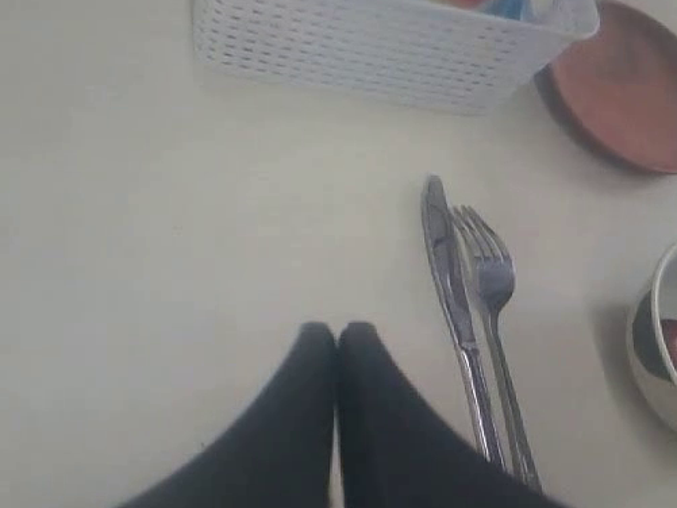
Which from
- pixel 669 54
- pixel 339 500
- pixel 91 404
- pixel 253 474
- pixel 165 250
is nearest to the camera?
pixel 253 474

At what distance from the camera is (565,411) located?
1.209 ft

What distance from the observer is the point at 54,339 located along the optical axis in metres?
0.30

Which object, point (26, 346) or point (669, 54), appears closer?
point (26, 346)

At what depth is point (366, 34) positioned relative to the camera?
34.4 cm

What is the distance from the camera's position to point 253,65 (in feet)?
1.25

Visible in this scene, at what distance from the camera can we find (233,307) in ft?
1.09

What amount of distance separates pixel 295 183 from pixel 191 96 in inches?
3.07

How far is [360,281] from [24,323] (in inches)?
6.42

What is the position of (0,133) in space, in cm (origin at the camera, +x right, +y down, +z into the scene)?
(-16.8, -6.0, 33.1)

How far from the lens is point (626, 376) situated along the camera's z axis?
39.1cm

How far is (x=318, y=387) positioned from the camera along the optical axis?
0.09m

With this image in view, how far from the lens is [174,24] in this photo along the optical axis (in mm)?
393

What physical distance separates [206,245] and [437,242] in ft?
0.42

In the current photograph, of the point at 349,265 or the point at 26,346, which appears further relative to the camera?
the point at 349,265

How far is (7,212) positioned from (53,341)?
67 mm

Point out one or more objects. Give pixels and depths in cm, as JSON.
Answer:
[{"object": "knife", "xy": [453, 306], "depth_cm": 36.6}]

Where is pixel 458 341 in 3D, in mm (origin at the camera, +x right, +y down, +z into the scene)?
(65, 47, 361)
